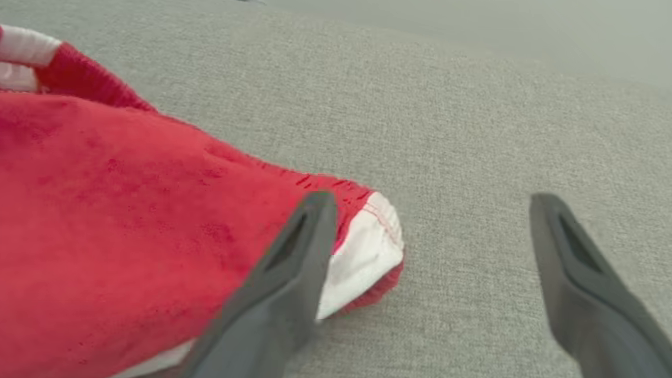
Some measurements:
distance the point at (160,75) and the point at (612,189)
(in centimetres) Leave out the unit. 25.8
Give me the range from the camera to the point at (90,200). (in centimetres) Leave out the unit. 15.7
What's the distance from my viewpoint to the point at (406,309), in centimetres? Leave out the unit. 19.2
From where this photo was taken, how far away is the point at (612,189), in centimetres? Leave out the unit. 26.0
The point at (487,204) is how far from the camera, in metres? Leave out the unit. 0.237
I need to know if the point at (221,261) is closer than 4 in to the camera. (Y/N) N.
